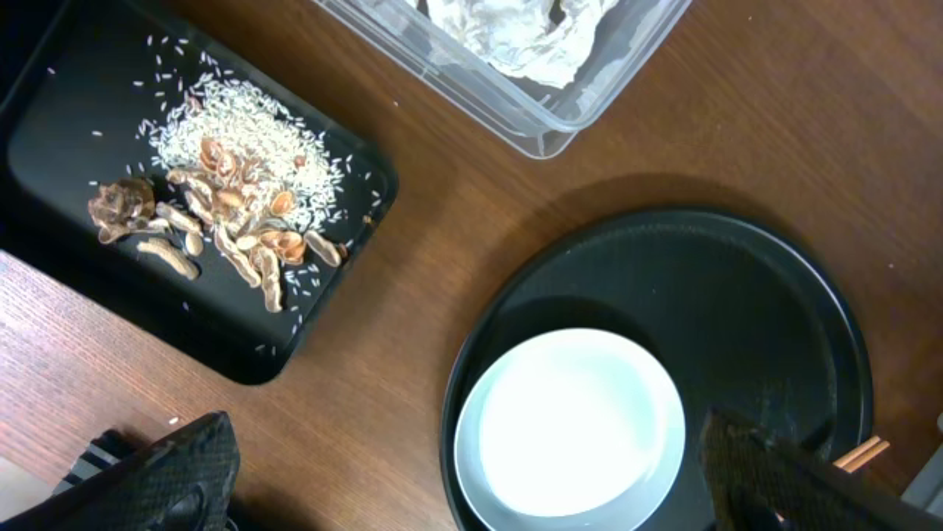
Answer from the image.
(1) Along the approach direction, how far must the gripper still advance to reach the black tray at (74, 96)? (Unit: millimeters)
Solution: 275
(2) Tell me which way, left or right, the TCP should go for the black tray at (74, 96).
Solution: left
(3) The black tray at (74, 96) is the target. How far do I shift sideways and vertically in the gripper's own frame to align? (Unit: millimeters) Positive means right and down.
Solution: (-276, -34)
